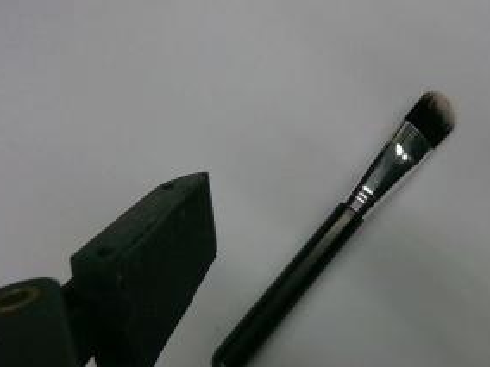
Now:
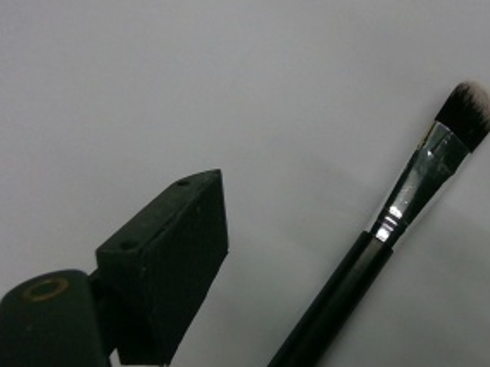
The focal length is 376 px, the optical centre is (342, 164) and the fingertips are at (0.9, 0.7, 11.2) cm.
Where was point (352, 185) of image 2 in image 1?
[334, 167]
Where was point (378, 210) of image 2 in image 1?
[354, 186]
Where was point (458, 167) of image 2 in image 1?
[421, 159]
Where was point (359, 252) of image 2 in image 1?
[333, 221]
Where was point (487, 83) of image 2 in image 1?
[450, 94]
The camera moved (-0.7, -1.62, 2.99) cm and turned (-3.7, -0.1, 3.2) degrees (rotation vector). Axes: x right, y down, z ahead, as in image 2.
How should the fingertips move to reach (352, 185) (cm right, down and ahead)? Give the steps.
In image 1: (334, 167)
Lens distortion: small
Corrected for the turn = (334, 167) rotated by (3.7, 0.1, -3.2) degrees = (334, 143)
Disparity in y = 143 - 185 = -42 px
Pixels from centre = 143 - 164 = -21 px
Depth = (focal length · move down - pixels from centre · move ahead) / disparity = (376 · (-1.62) - (-21) · 2.99) / (-42) = (-609.12 - (-62.79)) / (-42) = -546.33 / (-42) = 13.0 cm
Right of the camera = (x - centre x) · depth / focal length = (352 - 342) · 13.0 / 376 = 0.3 cm
Down from the camera = (y - centre y) · depth / focal length = (185 - 164) · 13.0 / 376 = 0.7 cm
From the fingertips = (right, down, depth) - fingertips = (0.3, 0.7, 13.0) - (0.9, 0.7, 11.2) = (-0.6, 0.0, 1.8) cm
Is that point where the fingertips would close? no
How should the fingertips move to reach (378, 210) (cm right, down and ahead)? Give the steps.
In image 1: (354, 186)
Lens distortion: small
Corrected for the turn = (354, 186) rotated by (3.7, 0.1, -3.2) degrees = (355, 161)
Disparity in y = 161 - 210 = -49 px
Pixels from centre = 161 - 164 = -3 px
Depth = (focal length · move down - pixels from centre · move ahead) / disparity = (376 · (-1.62) - (-3) · 2.99) / (-49) = (-609.12 - (-8.97)) / (-49) = -600.15 / (-49) = 12.2 cm
Right of the camera = (x - centre x) · depth / focal length = (378 - 342) · 12.2 / 376 = 1.2 cm
Down from the camera = (y - centre y) · depth / focal length = (210 - 164) · 12.2 / 376 = 1.5 cm
From the fingertips = (right, down, depth) - fingertips = (1.2, 1.5, 12.2) - (0.9, 0.7, 11.2) = (0.3, 0.8, 1.0) cm
Is that point where the fingertips would close? maybe
